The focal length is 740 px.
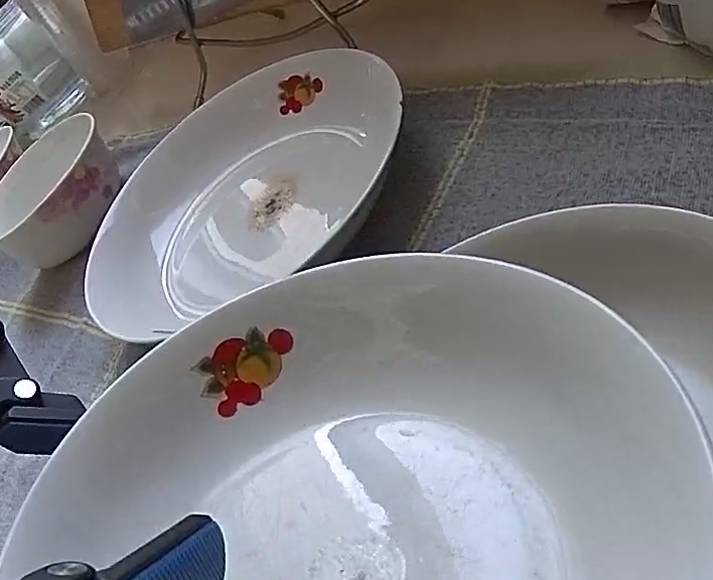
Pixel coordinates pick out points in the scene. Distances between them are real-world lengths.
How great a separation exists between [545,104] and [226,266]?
16.4 centimetres

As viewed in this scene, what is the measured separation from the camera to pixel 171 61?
0.593 m

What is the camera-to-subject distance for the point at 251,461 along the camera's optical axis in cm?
19.4

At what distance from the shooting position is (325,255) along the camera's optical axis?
0.284 meters

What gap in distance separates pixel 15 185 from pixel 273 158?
0.219 meters

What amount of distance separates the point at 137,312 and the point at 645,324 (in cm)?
23.3

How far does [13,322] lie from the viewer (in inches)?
18.20

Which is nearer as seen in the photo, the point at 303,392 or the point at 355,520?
the point at 355,520

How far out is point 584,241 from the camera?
218mm

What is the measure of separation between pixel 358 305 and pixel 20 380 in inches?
4.35

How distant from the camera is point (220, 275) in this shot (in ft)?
1.149

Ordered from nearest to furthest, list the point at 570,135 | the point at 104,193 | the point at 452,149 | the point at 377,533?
the point at 377,533
the point at 570,135
the point at 452,149
the point at 104,193

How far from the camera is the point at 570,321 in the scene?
0.500 ft

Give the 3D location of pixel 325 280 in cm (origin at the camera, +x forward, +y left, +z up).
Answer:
(19.3, 0.8, 0.2)

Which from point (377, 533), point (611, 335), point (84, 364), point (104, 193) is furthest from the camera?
point (104, 193)

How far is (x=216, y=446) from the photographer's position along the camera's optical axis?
194mm

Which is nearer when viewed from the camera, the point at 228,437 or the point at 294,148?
the point at 228,437

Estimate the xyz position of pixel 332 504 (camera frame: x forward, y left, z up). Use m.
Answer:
(0.178, 0.006, -0.052)

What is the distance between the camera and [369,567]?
16.1 centimetres

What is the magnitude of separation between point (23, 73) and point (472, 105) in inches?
18.46

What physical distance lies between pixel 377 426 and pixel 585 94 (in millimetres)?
194

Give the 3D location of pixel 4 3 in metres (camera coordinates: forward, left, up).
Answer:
(0.596, 0.326, 0.264)

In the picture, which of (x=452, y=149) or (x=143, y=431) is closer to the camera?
(x=143, y=431)
